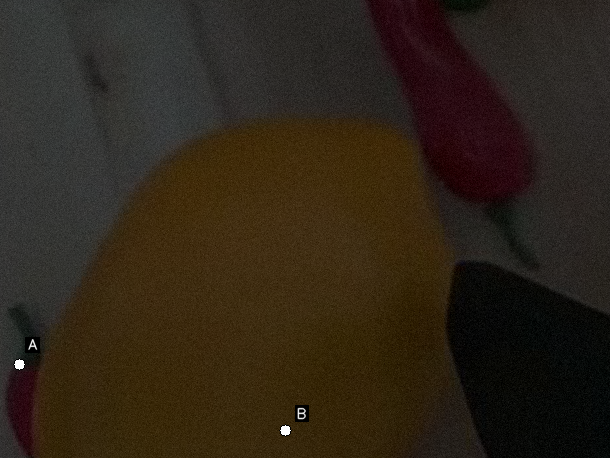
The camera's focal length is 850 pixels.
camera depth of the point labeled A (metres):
0.17
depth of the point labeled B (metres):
0.12
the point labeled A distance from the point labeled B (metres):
0.07
